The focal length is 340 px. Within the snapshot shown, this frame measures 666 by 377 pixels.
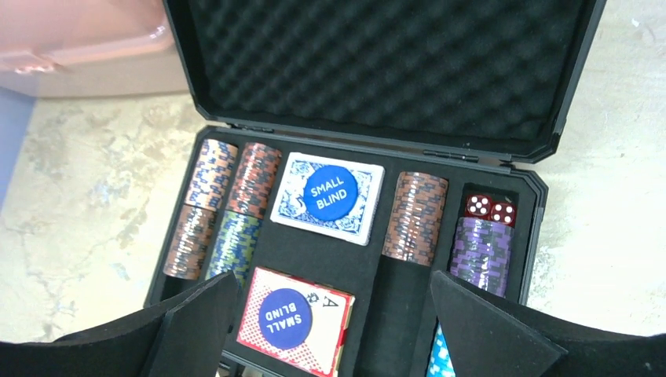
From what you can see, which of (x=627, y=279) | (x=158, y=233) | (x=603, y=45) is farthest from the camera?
(x=158, y=233)

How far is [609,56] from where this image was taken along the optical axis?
0.299m

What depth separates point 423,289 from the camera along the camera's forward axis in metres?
0.274

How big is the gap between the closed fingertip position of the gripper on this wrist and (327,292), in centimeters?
13.4

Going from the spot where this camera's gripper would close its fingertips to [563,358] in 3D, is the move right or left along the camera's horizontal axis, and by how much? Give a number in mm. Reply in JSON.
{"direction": "right", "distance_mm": 43}

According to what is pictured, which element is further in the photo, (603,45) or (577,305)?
(603,45)

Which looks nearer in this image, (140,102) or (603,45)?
(603,45)

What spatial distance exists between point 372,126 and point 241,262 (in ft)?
0.556

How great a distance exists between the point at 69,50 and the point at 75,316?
32.8cm

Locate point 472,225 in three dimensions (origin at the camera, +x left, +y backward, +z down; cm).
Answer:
(-9.6, -24.4, 2.4)

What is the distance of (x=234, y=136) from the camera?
349mm

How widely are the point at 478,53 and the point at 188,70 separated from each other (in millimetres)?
265

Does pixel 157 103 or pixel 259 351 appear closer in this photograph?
pixel 259 351

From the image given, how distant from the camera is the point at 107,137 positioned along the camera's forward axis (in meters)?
0.492

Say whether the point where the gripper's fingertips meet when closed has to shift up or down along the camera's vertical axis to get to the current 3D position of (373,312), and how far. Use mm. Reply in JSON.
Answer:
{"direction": "down", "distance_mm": 62}

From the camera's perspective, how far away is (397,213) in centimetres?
26.5

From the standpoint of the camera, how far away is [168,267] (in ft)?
1.059

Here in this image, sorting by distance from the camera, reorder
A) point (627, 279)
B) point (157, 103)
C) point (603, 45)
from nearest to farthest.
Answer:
point (627, 279) < point (603, 45) < point (157, 103)

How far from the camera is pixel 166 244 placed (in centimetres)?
35.0

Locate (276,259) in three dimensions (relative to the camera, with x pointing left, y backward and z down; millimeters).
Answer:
(55, -303, 59)

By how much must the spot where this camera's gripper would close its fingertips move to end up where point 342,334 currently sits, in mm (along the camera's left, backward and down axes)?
(-5, -117, 73)

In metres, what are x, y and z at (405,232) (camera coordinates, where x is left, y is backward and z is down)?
(-0.050, -0.255, 0.029)

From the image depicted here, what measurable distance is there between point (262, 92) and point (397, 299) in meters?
0.230

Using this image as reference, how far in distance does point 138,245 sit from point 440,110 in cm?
39.4

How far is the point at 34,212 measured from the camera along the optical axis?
1.674 ft

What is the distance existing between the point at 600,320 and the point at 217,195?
1.130 feet

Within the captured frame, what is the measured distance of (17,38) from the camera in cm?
36.0
